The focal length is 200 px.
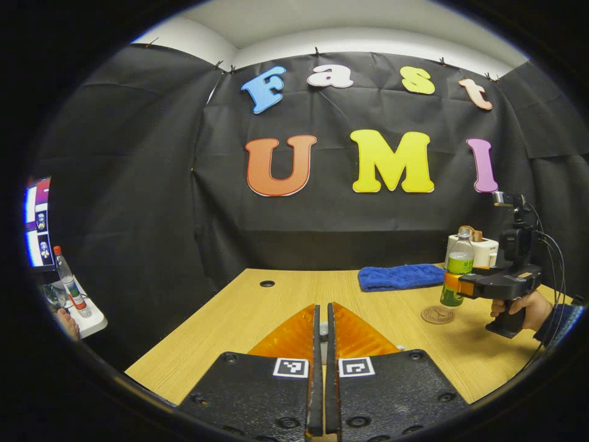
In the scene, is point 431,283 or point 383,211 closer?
point 431,283

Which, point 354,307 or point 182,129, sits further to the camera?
point 182,129

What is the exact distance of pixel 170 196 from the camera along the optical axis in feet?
2.320

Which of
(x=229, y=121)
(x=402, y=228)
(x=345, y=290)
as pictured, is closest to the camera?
(x=345, y=290)

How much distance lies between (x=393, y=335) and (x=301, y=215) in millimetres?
562

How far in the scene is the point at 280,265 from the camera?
0.784 meters

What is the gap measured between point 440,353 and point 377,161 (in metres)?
0.734

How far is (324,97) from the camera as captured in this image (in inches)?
28.88

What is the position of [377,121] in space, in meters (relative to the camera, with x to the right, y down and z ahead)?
(0.332, -0.483, 0.676)

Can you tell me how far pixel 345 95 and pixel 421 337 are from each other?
103.5cm

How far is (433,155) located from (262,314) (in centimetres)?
88.7

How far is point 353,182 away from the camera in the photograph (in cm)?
70.8

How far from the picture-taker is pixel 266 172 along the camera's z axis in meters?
0.794

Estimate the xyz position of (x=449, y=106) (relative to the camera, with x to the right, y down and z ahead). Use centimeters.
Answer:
(72.3, -65.7, 56.3)

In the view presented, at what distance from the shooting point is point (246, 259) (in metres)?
0.829

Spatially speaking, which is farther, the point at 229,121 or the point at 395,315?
the point at 229,121

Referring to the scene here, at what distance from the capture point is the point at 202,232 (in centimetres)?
83.5

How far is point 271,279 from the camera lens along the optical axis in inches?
26.83

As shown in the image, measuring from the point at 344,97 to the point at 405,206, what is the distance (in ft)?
2.035

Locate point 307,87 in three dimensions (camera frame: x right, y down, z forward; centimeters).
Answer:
(3.7, -74.3, 74.9)

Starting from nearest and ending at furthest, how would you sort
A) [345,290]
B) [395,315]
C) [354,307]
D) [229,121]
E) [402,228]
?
[395,315] < [354,307] < [345,290] < [402,228] < [229,121]

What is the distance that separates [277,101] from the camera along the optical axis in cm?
78.6

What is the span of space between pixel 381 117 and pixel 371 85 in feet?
0.791
